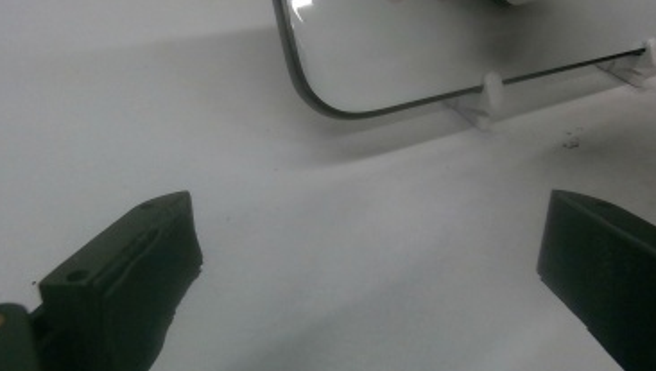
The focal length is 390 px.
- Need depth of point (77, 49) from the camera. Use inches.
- 10.4 in.
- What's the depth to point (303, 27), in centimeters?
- 18.5 cm.
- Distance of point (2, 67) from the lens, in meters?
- 0.241 m.
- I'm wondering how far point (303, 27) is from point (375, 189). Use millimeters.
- 87 mm.
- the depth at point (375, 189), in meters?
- 0.204 m.
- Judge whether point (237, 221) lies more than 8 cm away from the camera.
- Yes.
